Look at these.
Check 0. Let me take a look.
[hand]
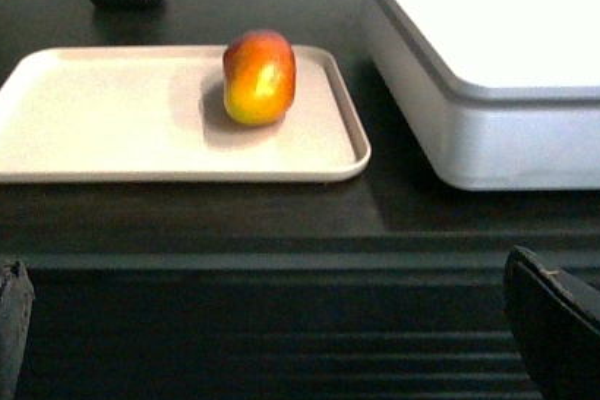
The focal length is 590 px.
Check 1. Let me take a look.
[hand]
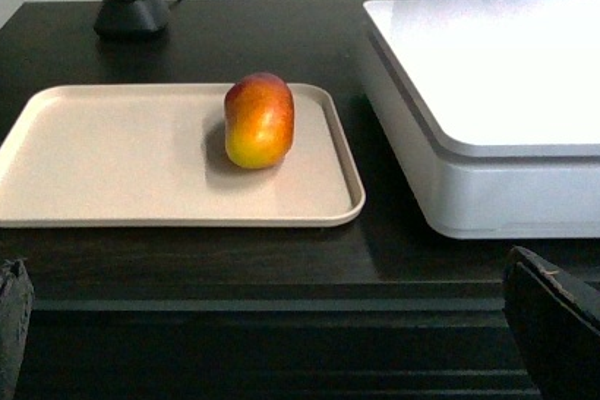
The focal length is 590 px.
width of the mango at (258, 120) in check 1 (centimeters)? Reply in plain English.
The real-world width of the mango at (258, 120) in check 1 is close to 5.8 centimetres.

